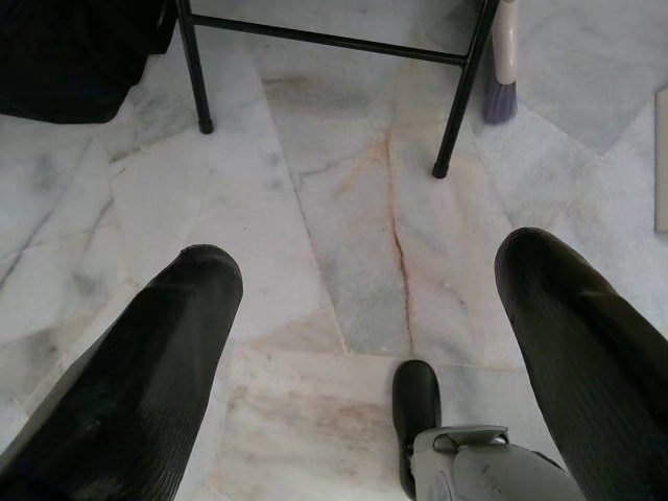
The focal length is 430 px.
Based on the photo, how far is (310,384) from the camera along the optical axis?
0.640 meters

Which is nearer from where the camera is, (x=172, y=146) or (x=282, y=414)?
(x=282, y=414)

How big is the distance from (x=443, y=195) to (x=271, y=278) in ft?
1.015

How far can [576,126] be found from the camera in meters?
0.707

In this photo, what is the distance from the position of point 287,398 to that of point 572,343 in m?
0.615

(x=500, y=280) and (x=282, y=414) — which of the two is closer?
(x=500, y=280)

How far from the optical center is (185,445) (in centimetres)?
7.3

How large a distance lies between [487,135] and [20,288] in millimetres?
835

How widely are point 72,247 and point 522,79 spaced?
2.718ft

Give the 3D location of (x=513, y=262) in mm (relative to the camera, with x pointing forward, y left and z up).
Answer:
(93, -38, -2)

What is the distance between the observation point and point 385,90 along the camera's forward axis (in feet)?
2.422

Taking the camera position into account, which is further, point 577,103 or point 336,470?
point 577,103

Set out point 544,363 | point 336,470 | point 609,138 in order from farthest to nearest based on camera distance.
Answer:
point 609,138 > point 336,470 > point 544,363

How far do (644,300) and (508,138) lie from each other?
1.077 feet

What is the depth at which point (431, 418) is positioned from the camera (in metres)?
0.585

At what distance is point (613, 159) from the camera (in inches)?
27.27

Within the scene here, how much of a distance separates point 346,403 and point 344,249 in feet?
0.772

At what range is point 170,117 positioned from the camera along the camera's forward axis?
75.6 cm

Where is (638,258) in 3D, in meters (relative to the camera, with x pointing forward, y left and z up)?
(0.658, -0.470, -0.010)

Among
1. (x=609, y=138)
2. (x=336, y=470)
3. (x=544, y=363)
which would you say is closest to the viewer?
(x=544, y=363)

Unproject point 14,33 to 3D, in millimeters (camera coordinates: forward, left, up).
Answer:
(566, 437, 294)

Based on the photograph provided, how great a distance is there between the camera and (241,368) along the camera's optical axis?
651 millimetres

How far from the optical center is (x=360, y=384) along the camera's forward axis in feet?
2.087
